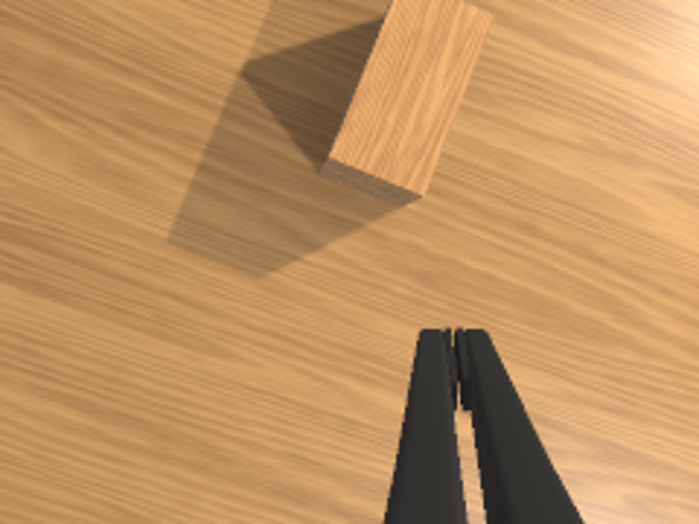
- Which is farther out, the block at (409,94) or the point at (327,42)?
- The point at (327,42)
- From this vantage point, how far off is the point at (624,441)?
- 47.9 cm
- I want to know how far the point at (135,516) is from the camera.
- 45.5 cm
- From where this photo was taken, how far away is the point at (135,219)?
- 45.7 cm
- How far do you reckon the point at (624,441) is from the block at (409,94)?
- 22.1 cm
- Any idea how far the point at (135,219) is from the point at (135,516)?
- 14.3 cm
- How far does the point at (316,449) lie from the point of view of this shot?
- 46.4 cm
